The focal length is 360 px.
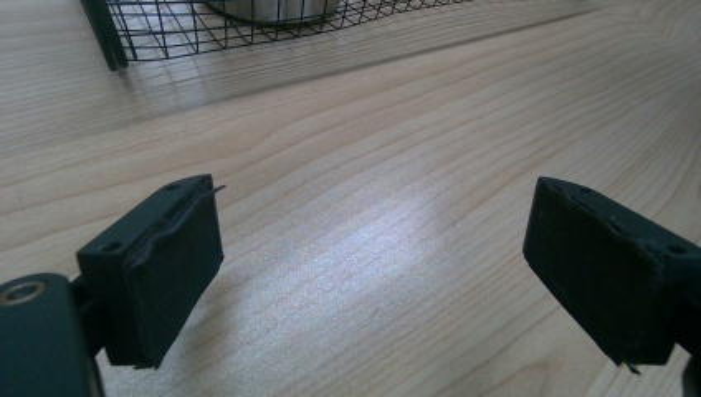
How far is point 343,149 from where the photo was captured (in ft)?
0.513

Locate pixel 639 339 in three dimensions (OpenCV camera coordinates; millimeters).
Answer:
(51, 25, 63)

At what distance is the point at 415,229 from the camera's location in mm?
139

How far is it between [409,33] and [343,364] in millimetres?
196

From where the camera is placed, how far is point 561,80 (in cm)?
22.3

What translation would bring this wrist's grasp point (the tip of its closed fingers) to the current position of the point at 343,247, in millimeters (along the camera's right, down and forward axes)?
(-13, 15, 18)

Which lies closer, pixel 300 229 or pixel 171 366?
pixel 171 366

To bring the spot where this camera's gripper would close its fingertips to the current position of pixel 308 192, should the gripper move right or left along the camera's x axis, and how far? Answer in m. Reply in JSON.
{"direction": "left", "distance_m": 0.026}

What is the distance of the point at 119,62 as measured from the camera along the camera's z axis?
161 millimetres

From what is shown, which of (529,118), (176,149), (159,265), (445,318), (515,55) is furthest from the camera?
(515,55)

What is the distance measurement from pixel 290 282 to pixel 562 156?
0.489 ft

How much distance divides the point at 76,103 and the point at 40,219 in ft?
0.185

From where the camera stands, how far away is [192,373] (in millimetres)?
99

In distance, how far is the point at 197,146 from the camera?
14.4 cm

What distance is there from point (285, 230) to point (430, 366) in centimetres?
6.6

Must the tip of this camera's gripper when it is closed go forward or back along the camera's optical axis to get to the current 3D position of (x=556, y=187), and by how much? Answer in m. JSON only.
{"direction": "back", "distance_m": 0.026}

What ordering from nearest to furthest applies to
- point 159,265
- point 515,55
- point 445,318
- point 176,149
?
1. point 159,265
2. point 445,318
3. point 176,149
4. point 515,55

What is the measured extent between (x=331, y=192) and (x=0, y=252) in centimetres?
10.6

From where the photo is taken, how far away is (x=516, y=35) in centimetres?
24.7

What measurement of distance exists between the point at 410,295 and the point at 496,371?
0.114ft

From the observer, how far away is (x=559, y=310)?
0.128m

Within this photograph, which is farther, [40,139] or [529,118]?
[529,118]

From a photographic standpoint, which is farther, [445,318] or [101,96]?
[101,96]

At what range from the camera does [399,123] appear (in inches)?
6.81

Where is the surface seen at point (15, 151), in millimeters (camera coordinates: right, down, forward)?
(-122, -17, 130)

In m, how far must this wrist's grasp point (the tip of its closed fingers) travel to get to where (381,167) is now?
0.045

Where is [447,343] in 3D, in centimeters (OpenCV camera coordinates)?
(3.1, 4.6, 11.5)
